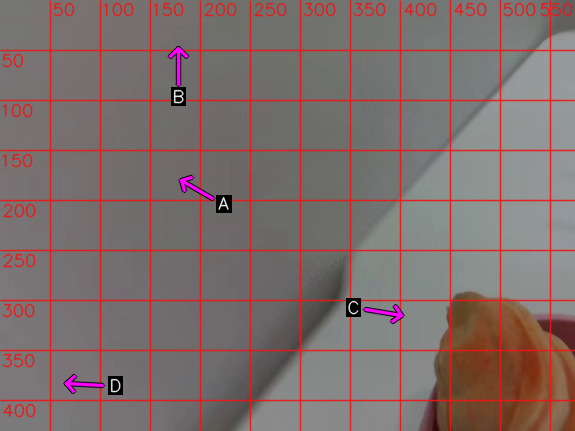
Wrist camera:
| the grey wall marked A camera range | 33.0 cm. |
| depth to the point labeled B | 30.2 cm. |
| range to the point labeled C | 42.0 cm. |
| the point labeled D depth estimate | 31.8 cm. |
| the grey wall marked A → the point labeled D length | 13.5 cm. |
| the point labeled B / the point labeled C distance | 25.3 cm. |
